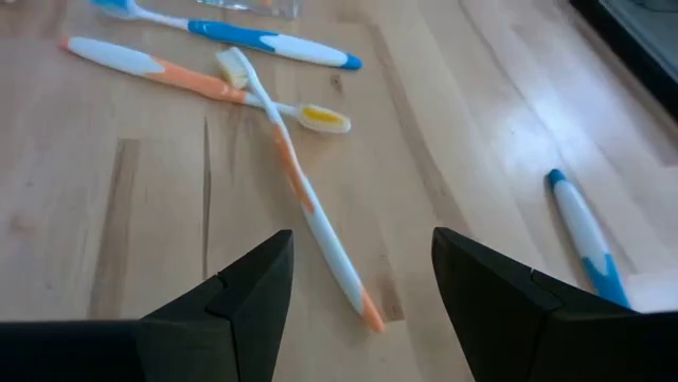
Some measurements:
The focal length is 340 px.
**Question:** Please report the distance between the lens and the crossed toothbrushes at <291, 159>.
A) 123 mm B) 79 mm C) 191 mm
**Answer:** C

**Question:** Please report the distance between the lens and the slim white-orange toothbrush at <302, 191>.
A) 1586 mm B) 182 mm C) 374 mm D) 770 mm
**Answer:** B

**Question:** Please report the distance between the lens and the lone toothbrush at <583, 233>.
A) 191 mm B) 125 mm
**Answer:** A

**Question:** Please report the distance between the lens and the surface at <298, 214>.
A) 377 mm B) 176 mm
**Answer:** B

